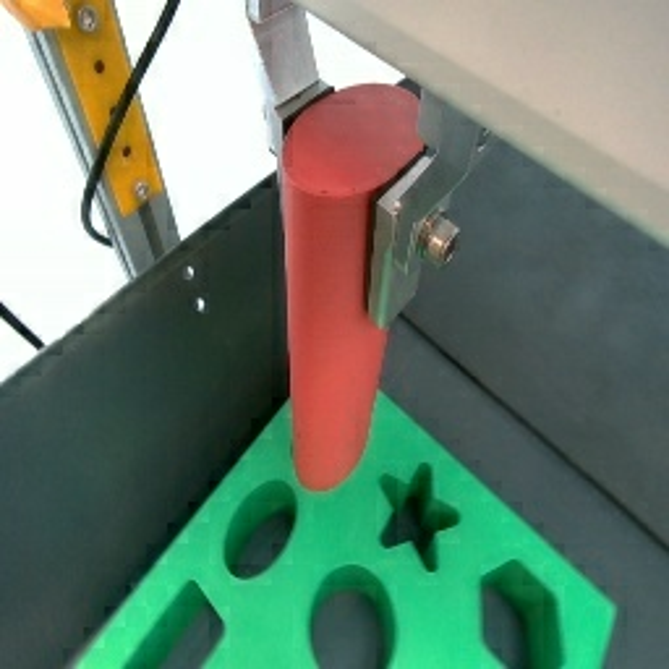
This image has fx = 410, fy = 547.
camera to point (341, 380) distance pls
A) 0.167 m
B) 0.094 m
A)
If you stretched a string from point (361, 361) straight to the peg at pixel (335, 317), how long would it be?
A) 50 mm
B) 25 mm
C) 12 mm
B)
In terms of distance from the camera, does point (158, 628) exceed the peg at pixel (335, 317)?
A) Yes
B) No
A)
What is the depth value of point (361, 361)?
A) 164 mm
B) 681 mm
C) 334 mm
A)
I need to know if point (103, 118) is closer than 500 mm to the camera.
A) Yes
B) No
A)
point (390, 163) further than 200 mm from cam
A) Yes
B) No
B)
